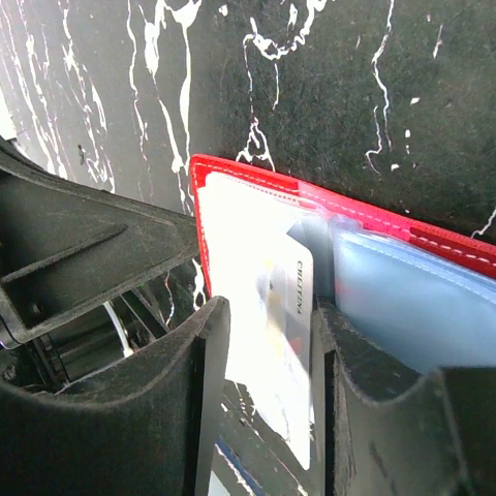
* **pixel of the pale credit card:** (295, 321)
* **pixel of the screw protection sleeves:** Not found.
